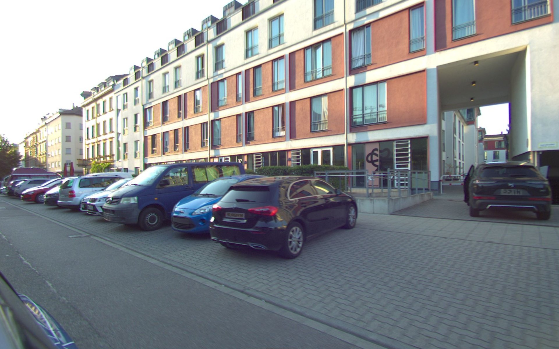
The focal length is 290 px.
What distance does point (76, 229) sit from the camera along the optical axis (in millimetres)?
9035

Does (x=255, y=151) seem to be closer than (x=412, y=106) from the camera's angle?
No

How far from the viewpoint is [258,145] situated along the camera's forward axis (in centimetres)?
2346

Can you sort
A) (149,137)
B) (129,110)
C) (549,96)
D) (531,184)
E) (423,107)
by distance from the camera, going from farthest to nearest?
(129,110) → (149,137) → (423,107) → (549,96) → (531,184)

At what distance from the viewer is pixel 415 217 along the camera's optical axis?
347 inches

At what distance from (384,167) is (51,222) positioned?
51.9ft

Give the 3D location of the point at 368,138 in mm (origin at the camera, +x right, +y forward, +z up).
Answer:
(5548, 17216, 2036)

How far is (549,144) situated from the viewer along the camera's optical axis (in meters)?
12.0

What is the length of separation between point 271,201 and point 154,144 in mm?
34828

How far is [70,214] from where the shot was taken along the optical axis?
12668mm

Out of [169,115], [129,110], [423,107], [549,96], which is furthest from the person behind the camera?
[129,110]

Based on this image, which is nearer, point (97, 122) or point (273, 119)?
point (273, 119)

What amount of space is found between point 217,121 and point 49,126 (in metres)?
70.7

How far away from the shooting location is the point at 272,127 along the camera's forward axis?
22585 mm

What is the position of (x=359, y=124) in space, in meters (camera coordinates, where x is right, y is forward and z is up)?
(5.17, 17.75, 2.90)

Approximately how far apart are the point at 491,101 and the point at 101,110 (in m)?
53.0

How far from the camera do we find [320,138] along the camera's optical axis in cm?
1955

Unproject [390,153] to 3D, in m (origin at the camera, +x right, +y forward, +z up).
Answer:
(6.52, 16.45, 1.10)

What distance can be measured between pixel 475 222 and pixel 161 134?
33220 mm

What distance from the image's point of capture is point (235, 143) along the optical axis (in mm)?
25422

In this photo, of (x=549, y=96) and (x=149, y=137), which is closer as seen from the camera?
(x=549, y=96)

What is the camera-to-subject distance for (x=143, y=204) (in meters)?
8.06

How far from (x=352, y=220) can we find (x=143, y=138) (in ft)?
119
